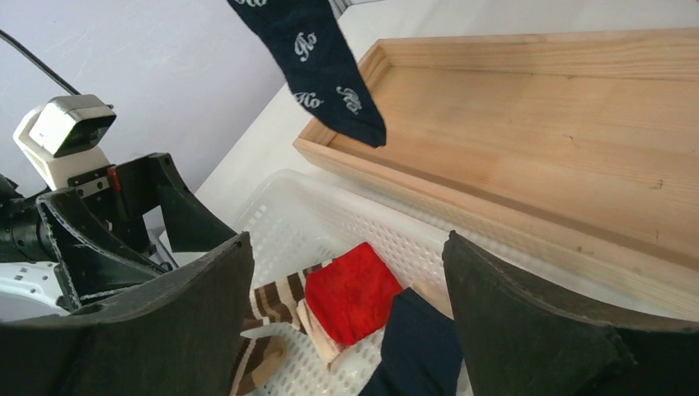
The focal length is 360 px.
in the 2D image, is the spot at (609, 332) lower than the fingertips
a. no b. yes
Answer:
b
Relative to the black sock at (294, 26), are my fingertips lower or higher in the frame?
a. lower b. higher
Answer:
a
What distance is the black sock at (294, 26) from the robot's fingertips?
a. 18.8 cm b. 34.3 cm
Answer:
a
